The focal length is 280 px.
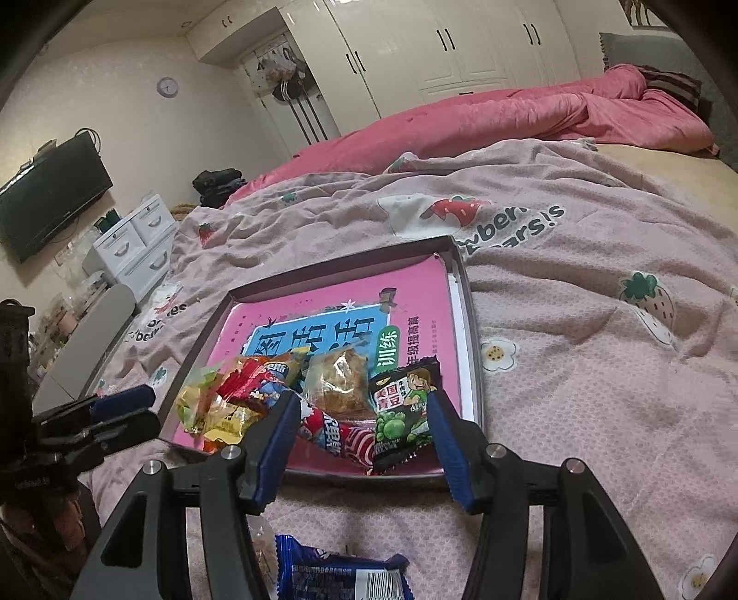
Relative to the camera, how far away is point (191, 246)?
0.657 m

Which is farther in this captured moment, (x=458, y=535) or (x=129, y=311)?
(x=129, y=311)

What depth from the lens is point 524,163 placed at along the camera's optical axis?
36.3cm

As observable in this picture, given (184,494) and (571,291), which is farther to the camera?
(571,291)

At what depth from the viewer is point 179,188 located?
1667 mm

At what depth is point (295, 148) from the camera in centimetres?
286.5

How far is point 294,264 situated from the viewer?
1.316ft

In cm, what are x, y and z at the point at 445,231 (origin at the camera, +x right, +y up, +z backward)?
(9.7, 11.1, -32.1)

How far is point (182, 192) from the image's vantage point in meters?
1.704

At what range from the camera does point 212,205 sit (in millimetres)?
1786

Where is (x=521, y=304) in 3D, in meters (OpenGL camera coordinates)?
(0.129, 0.015, -0.208)

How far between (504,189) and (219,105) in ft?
10.116

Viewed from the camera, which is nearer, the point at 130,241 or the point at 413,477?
the point at 413,477

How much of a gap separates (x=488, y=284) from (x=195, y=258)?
0.689 m

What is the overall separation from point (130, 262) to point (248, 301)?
129.2cm

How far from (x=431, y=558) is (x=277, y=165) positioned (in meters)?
3.611

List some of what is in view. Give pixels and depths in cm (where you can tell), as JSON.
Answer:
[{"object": "green-pea packet", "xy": [403, 411], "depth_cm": 16.2}, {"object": "blue packet", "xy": [341, 574]}]

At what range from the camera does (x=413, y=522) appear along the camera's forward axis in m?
0.131
